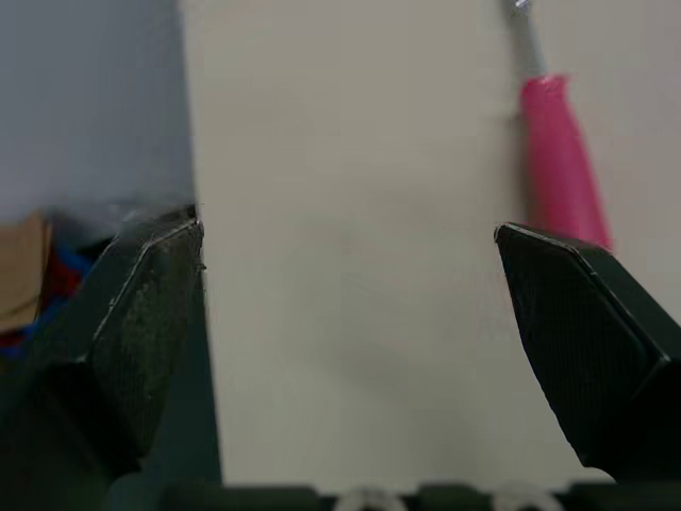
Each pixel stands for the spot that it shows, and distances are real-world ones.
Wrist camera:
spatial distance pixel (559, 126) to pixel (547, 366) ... 13.0 centimeters
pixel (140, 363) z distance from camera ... 6.5 centimeters
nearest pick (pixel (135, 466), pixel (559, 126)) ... pixel (135, 466)
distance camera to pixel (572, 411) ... 7.1 centimeters
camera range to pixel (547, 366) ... 7.8 centimeters
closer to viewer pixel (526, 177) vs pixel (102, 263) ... pixel (102, 263)
